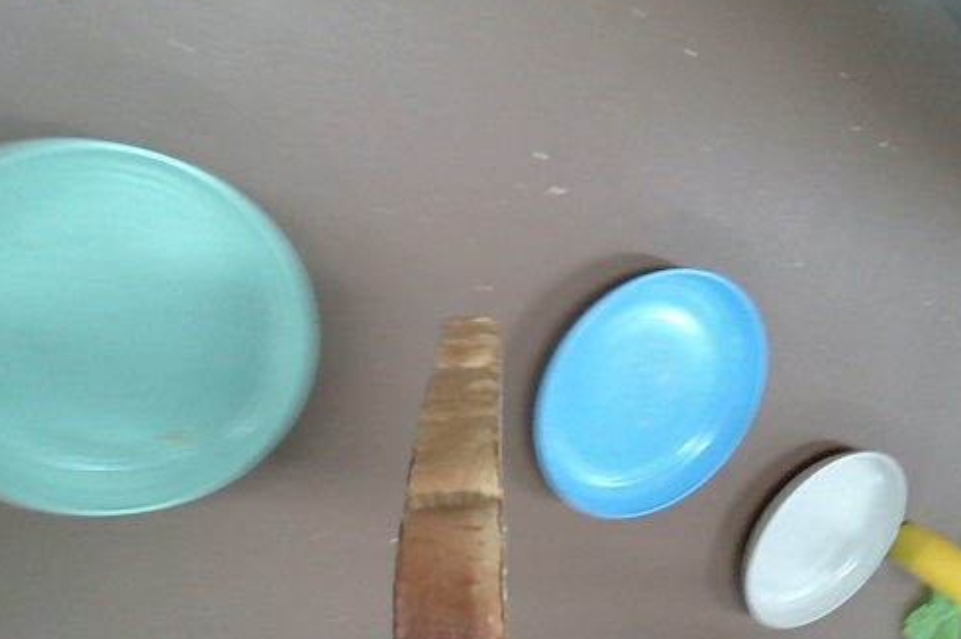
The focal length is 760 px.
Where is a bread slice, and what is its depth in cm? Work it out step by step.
Location: (452, 538)
Edge pixels: (399, 535), (505, 535)
Apparent size = 505 - 399 = 106 px
Physical size ≈ 1.8 cm
Distance = focal length · physical size / apparent size = 760 · 1.8 / 106 = 12.9 cm
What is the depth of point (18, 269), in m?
0.369
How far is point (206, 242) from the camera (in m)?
0.398
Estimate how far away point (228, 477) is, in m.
0.452
